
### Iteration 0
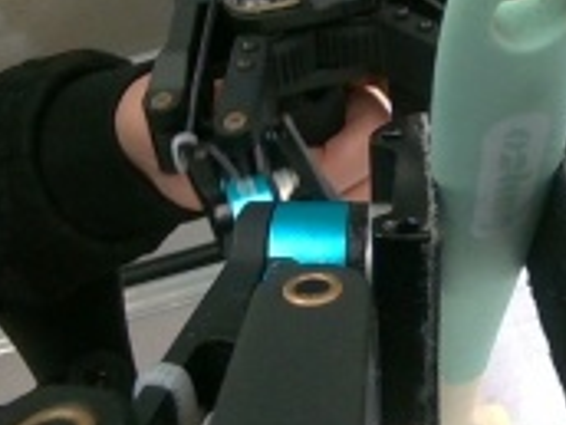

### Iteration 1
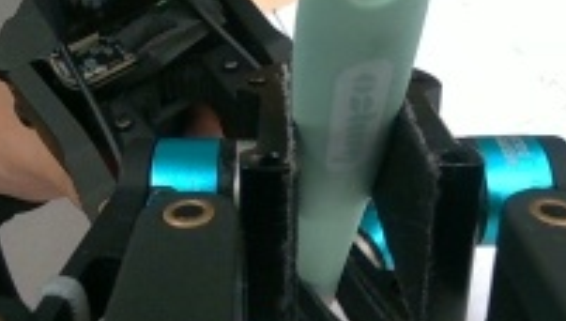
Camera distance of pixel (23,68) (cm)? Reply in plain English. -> About 16cm.
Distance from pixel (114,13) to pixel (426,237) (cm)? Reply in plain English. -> roughly 11cm
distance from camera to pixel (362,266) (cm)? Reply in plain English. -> It's 15cm away.
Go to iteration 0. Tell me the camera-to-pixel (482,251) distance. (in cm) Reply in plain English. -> Its depth is about 10cm.
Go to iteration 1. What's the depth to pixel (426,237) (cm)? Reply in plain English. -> Close to 8cm.
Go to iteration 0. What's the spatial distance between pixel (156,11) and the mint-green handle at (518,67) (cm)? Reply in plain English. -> Just about 247cm.
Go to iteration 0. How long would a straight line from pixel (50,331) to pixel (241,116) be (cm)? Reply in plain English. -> The distance is about 34cm.
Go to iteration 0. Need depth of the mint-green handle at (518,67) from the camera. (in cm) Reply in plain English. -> Somewhere near 8cm.
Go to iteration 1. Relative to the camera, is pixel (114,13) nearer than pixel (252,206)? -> no
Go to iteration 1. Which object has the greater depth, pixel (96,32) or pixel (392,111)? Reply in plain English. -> It's pixel (96,32).
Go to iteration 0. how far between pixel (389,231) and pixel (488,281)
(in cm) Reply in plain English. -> Approximately 3cm.
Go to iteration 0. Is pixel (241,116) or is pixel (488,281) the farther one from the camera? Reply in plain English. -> Pixel (241,116) is more distant.
